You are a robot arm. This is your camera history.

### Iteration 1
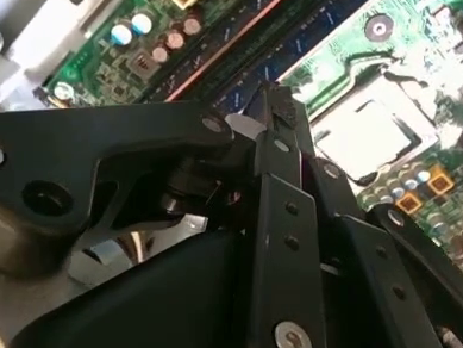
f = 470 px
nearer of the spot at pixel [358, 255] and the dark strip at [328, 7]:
The spot at pixel [358, 255]
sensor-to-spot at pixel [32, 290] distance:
0.070 m
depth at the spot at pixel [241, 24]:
0.162 m
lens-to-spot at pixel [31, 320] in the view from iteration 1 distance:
0.066 m

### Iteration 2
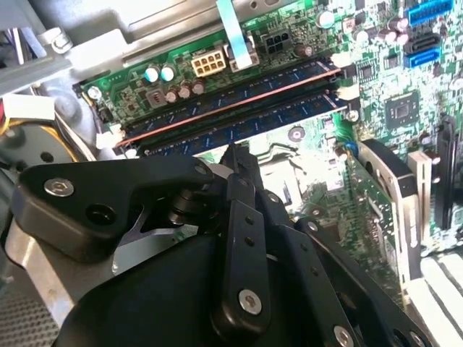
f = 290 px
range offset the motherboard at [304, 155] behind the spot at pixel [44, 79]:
0.054 m
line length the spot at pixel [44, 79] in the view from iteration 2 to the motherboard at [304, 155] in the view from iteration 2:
0.172 m
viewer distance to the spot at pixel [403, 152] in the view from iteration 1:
0.216 m
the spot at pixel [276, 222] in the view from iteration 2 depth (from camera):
0.104 m
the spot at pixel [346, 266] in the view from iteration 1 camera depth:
0.091 m
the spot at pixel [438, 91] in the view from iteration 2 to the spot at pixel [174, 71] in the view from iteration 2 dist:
0.173 m
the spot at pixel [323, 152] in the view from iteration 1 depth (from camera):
0.220 m
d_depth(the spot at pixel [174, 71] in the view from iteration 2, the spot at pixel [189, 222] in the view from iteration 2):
0.067 m
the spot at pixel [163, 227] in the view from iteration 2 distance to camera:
0.104 m
